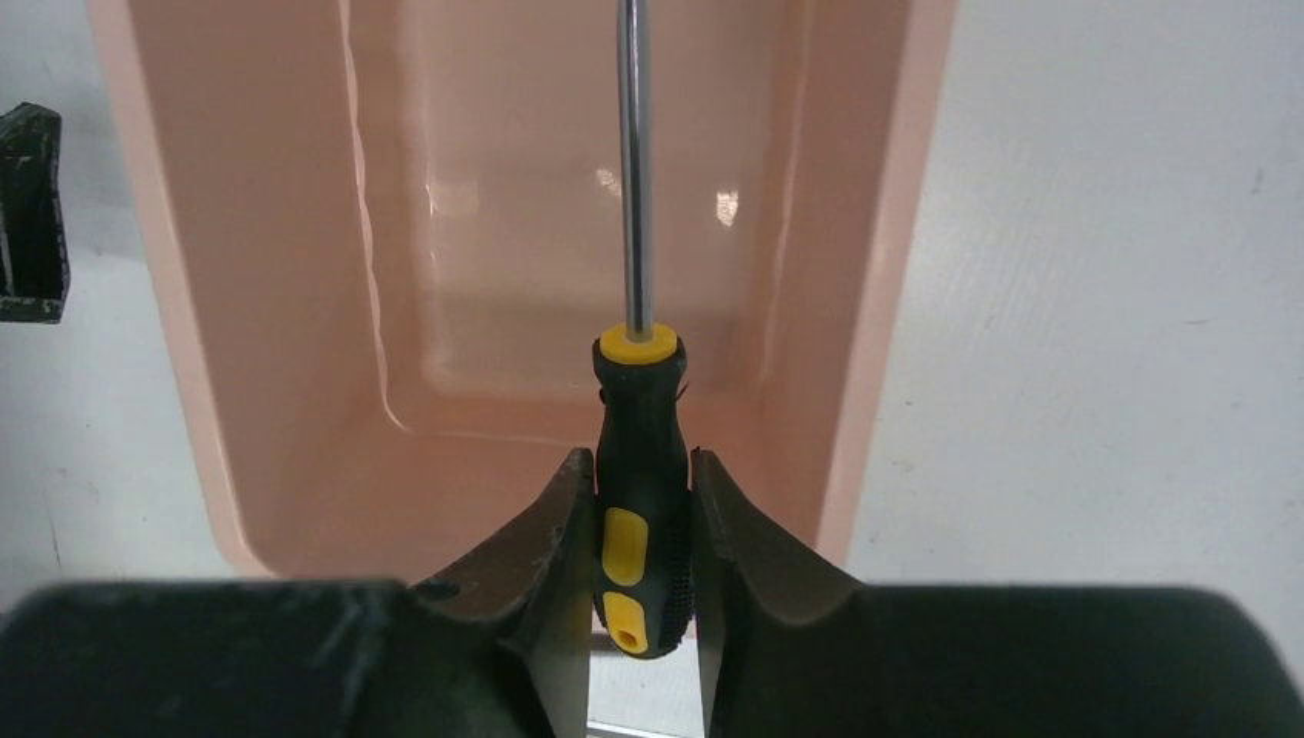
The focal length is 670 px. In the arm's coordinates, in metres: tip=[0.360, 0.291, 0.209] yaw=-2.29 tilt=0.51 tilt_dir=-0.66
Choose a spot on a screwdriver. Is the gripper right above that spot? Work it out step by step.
Screwdriver: at (642, 508)
Spot straight below the gripper: (647, 454)
Gap right in the image ≈ 0.000 m
Gap up in the image ≈ -0.003 m
Image right, in the arm's axes = (cos(yaw), sin(yaw)) = (cos(-2.29), sin(-2.29)) = (-0.659, -0.752)
Image up, in the arm's axes = (-sin(yaw), cos(yaw)) = (0.752, -0.659)
Move = gap right × image right + gap up × image up = 0.000 × (-0.659, -0.752) + (-0.003) × (0.752, -0.659) = (-0.002, 0.002) m
Target = tip + move = (0.360, 0.291) + (-0.002, 0.002) = (0.358, 0.293) m
Distance to move = √((-0.002)² + 0.002²) = 0.003 m
Lined up (within 0.02 m)? 0.003 < 0.02, so yes
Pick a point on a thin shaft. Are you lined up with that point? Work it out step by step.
Thin shaft: at (632, 154)
Spot straight below the gripper: (647, 454)
Gap right in the image ≈ -0.001 m
Gap up in the image ≈ 0.064 m
Image right, in the arm's axes = (cos(yaw), sin(yaw)) = (cos(-2.29), sin(-2.29)) = (-0.659, -0.752)
Image up, in the arm's axes = (-sin(yaw), cos(yaw)) = (0.752, -0.659)
Move = gap right × image right + gap up × image up = -0.001 × (-0.659, -0.752) + 0.064 × (0.752, -0.659) = (0.049, -0.041) m
Target = tip + move = (0.360, 0.291) + (0.049, -0.041) = (0.409, 0.250) m
Distance to move = √(0.049² + (-0.041)²) = 0.064 m
Lined up (within 0.02 m)? 0.064 ≥ 0.02, so no
